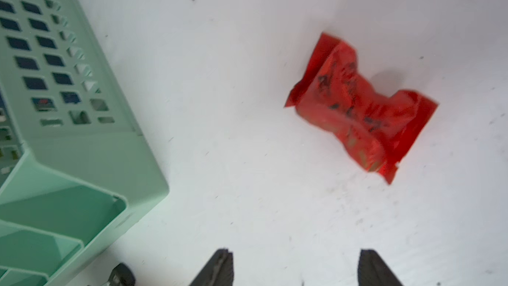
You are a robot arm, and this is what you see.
Query: How far do the fingertips need to slide left or right to match up with the smooth plastic storage box at (32, 199)?
Result: 23 centimetres left
Query: how far left or right do the fingers have to go to be in line with the red sachet at (378, 124)
Result: 5 centimetres right
Query: vertical offset, wrist-cam image, gripper line to the red sachet at (378, 124)
Result: 3 centimetres up
Query: What forward distance along the tool axis separates the fingertips from the red sachet at (378, 124)?
Result: 6 centimetres
Query: Compute the distance along the gripper's forward axis from the finger tips to the smooth plastic storage box at (32, 199).
Result: 11 centimetres
